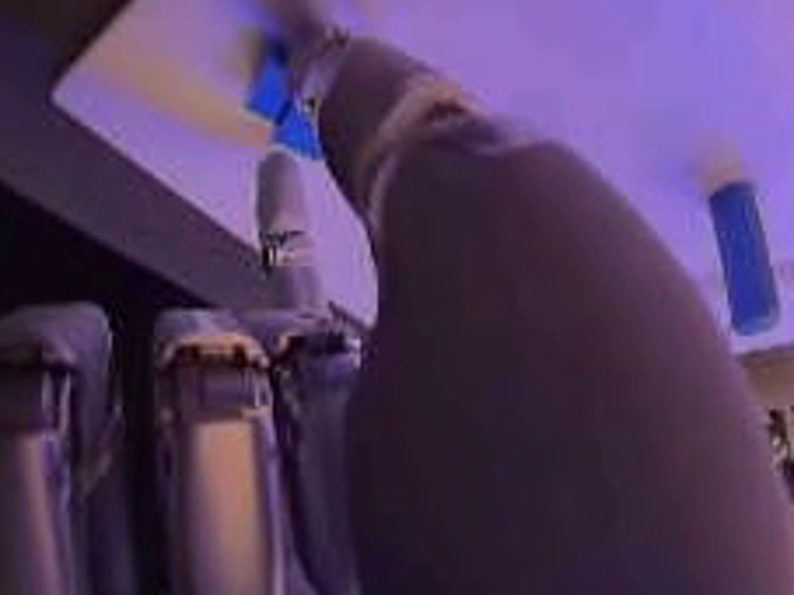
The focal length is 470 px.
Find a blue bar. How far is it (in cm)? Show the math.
Position in the image: (743, 264)
Opposite edges: (729, 183), (758, 331)
Size in the image = sqrt((758 - 729)^2 + (331 - 183)^2) = 151 px
True size: about 3.8 cm
Distance = focal length * true size / size in the image = 470 * 3.8 / 151 = 11.8 cm
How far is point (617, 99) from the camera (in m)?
0.105
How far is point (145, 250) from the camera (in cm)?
21.7
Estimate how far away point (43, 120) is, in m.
0.140
